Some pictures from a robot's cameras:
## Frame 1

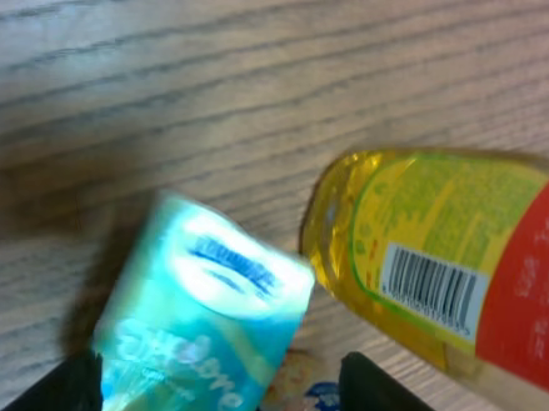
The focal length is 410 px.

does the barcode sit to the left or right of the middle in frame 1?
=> right
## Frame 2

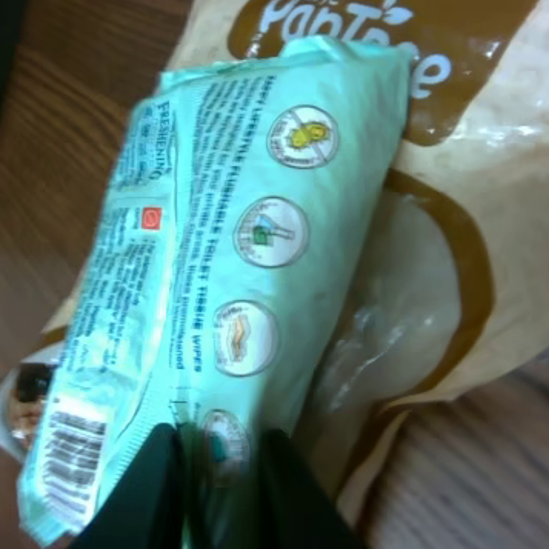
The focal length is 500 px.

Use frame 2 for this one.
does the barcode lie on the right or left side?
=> left
